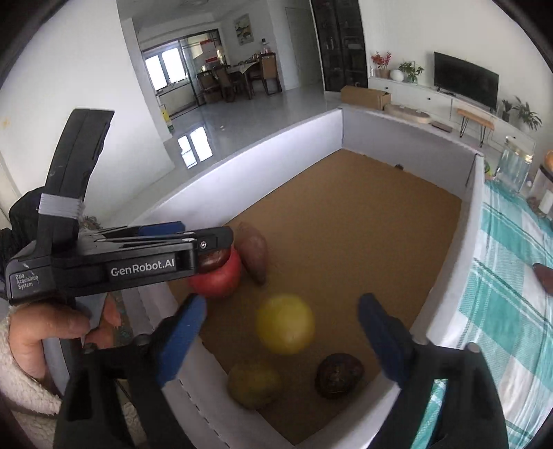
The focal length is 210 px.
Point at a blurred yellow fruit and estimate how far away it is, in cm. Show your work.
Location: (285, 323)
Endpoints: (255, 324), (315, 324)
Size in pixels = 315 - 255 = 60 px
Physical size ≈ 4.8 cm
Depth = focal length * physical size / size in pixels = 210 * 4.8 / 60 = 16.8 cm
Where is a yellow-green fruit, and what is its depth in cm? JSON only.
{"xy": [254, 383], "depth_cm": 13.3}
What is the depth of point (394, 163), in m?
0.35
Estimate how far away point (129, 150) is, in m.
1.39
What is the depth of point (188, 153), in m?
2.09
